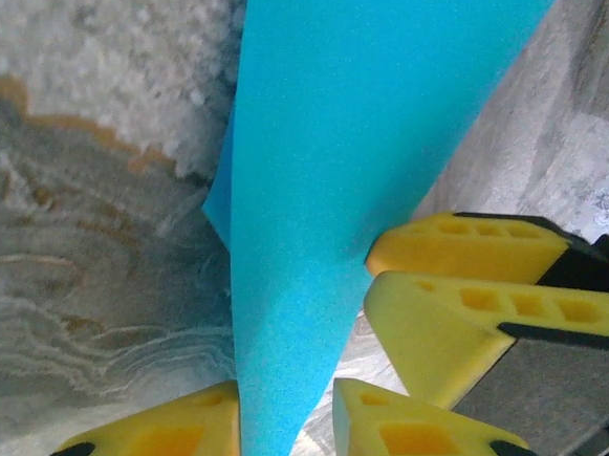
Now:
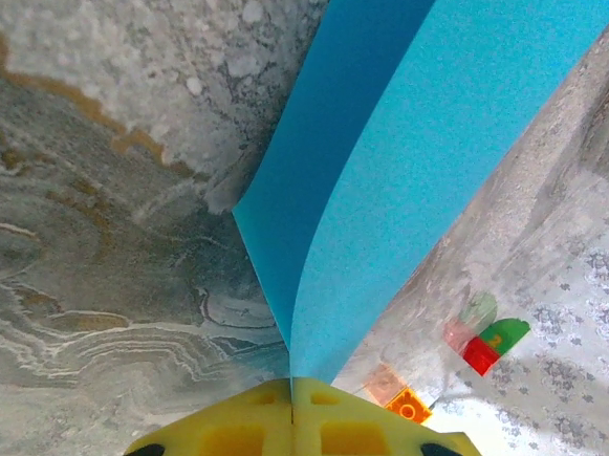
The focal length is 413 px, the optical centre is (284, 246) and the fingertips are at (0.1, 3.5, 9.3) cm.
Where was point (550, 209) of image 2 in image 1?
[551, 157]
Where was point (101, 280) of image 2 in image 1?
[135, 296]
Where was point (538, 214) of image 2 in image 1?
[539, 165]
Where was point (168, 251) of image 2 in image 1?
[193, 258]
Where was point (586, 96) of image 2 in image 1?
[571, 40]
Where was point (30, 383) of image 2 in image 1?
[85, 403]
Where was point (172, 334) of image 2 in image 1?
[207, 338]
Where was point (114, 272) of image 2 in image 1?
[147, 286]
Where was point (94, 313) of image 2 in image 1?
[134, 329]
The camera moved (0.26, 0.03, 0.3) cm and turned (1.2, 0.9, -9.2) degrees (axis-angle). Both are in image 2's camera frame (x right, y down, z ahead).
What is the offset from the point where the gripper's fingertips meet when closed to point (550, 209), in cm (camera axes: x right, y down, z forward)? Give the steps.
Match in image 1: (551, 157)
Lens distortion: small
Without the rotation = (551, 157) rotated by (-1.2, -0.9, 9.2) degrees = (551, 209)
Shift in x = 551 − 550 = 1 px, too small to triangulate
Depth ≈ 27.0 cm
Right of the camera ≈ 17.7 cm
Down from the camera ≈ -2.5 cm
Offset = (right, down, depth) − fingertips = (17.7, -2.5, 27.0) − (0.1, 3.5, 9.3) = (17.6, -6.0, 17.7) cm
Between the fingers? no
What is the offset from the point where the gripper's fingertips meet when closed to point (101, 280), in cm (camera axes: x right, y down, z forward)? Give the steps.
Match in image 1: (135, 296)
Lens distortion: small
Without the rotation = (135, 296) rotated by (-1.2, -0.9, 9.2) degrees = (120, 280)
Shift in x = 120 − 101 = 19 px
Pixels from centre = 120 − 284 = -164 px
Depth = (focal length × move right − pixels from centre × move ahead) / shift = (413 × 0.26 − (-164) × 0.3) / 19 = (107.38 − (-49.2)) / 19 = 156.58 / 19 = 8.2 cm
Right of the camera = (x − centre x) × depth / focal length = (101 − 284) × 8.2 / 413 = -3.6 cm
Down from the camera = (y − centre y) × depth / focal length = (280 − 246) × 8.2 / 413 = 0.7 cm
Offset = (right, down, depth) − fingertips = (-3.6, 0.7, 8.2) − (0.1, 3.5, 9.3) = (-3.7, -2.8, -1.1) cm
Between the fingers? no
